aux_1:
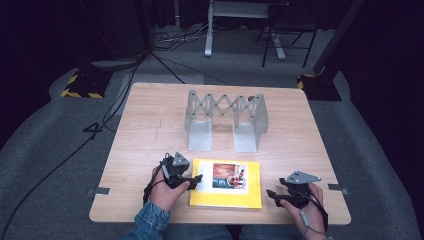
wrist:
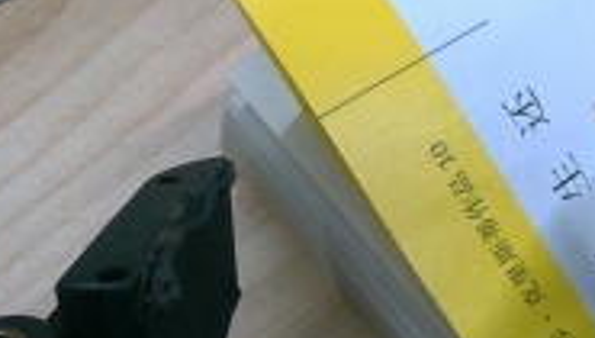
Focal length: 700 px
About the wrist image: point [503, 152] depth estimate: 0.103 m
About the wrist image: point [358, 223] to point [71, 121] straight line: 0.064 m
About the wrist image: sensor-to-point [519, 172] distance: 0.103 m
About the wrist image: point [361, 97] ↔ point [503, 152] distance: 0.023 m
